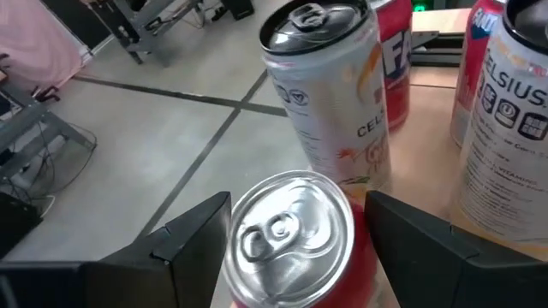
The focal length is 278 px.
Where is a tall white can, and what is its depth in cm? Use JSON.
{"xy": [329, 94], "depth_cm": 12.7}
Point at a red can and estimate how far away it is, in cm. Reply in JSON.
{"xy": [291, 235], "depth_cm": 9.8}
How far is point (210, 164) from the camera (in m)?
1.86
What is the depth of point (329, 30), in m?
0.12
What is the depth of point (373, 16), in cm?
11.9
